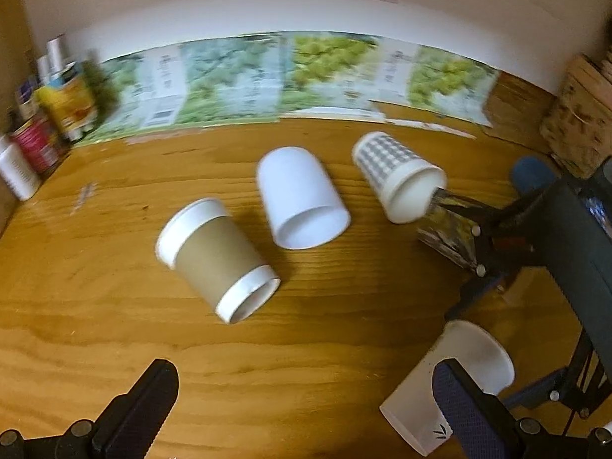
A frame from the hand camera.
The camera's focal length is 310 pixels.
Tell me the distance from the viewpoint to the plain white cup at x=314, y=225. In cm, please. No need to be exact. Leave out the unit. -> 28
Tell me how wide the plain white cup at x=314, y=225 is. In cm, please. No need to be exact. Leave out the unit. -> 6
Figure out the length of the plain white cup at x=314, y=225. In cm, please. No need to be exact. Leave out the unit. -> 10
